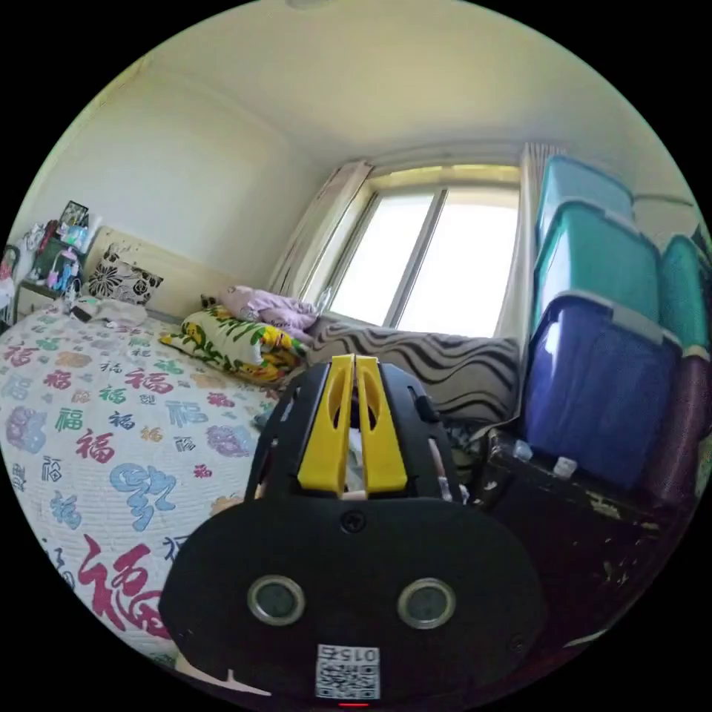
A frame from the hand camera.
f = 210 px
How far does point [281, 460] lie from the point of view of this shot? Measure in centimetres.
around 6.4 cm

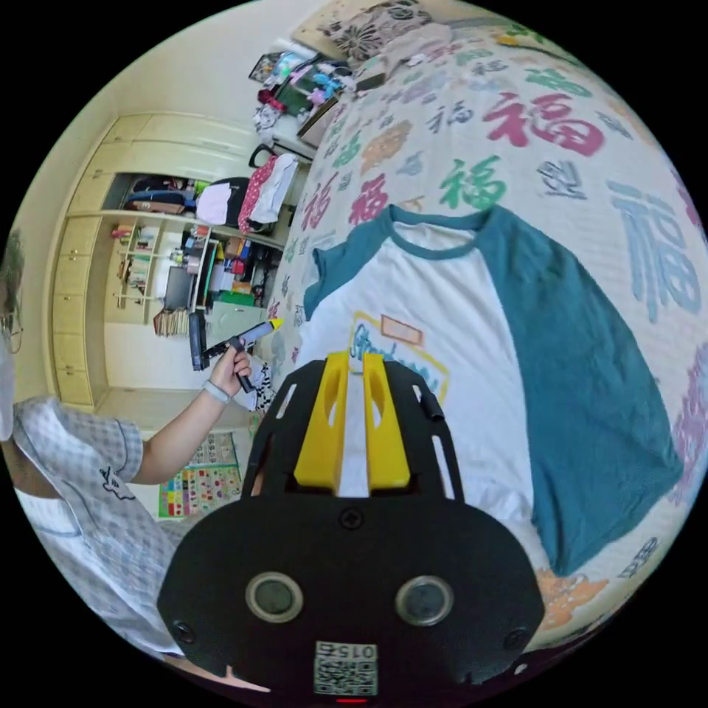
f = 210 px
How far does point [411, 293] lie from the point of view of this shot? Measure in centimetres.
around 28.3 cm

